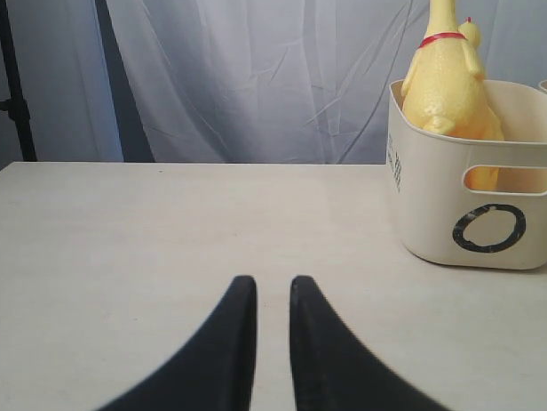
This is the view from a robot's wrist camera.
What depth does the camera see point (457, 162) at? about 39.8 centimetres
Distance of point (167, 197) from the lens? about 60.0 centimetres
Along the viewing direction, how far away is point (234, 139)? about 89.5 centimetres
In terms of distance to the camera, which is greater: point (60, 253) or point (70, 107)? point (70, 107)
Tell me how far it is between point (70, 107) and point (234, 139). about 43.0 centimetres
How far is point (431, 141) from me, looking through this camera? about 40.4 centimetres
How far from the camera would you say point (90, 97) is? about 100.6 centimetres
